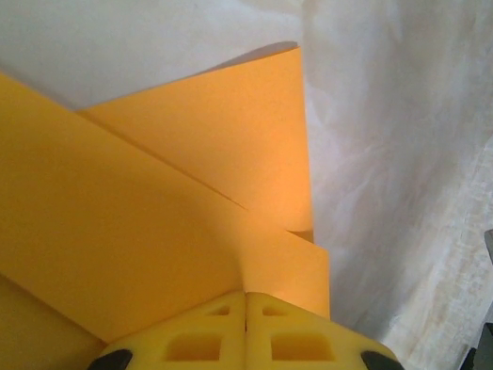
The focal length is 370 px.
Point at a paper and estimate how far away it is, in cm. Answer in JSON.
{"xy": [107, 233], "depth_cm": 6.2}
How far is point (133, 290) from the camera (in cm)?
6.8
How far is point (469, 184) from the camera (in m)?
0.25
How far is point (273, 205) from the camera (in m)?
0.09
